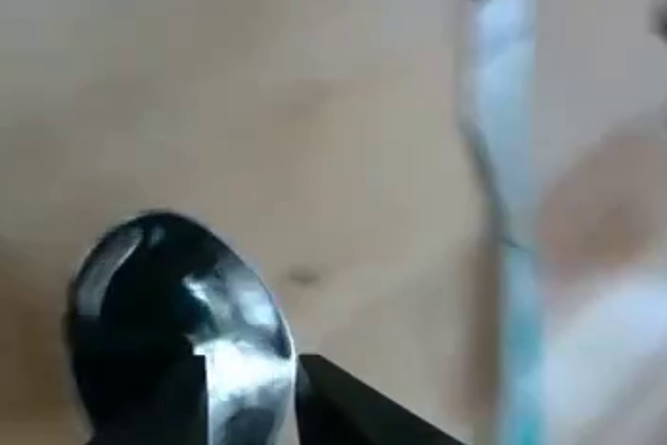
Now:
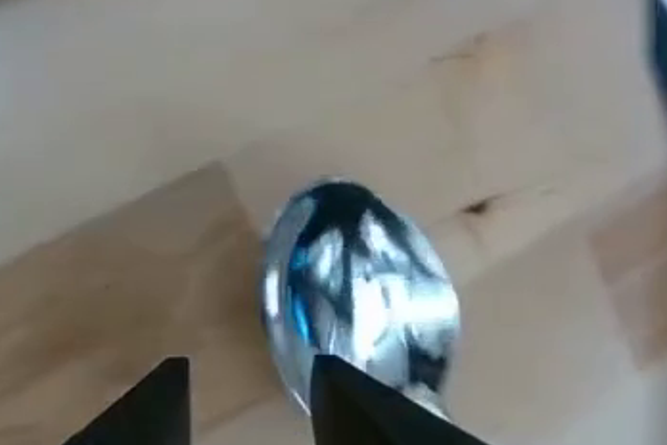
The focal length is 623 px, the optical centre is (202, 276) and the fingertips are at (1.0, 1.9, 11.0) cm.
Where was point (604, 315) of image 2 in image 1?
[420, 381]
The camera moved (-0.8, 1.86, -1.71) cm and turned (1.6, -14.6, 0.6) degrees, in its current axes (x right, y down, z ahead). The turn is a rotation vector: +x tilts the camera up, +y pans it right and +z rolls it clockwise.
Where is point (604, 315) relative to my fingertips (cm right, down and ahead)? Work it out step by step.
In image 1: (420, 381)
Lens distortion: small
Corrected for the turn = (420, 381) rotated by (-1.6, 14.6, -0.6) degrees = (624, 411)
Disparity in y = 411 - 315 = 96 px
Pixels from centre = 411 - 276 = 135 px
Depth = (focal length × move down - pixels from centre × move ahead) / disparity = (623 × 1.86 - 135 × (-1.71)) / 96 = (1158.78 - (-230.85)) / 96 = 1389.63 / 96 = 14.5 cm
Right of the camera = (x - centre x) × depth / focal length = (604 - 202) × 14.5 / 623 = 9.4 cm
Down from the camera = (y - centre y) × depth / focal length = (315 - 276) × 14.5 / 623 = 0.9 cm
From the fingertips = (right, down, depth) - fingertips = (9.4, 0.9, 14.5) - (1.0, 1.9, 11.0) = (8.4, -1.0, 3.5) cm
Between the fingers? no
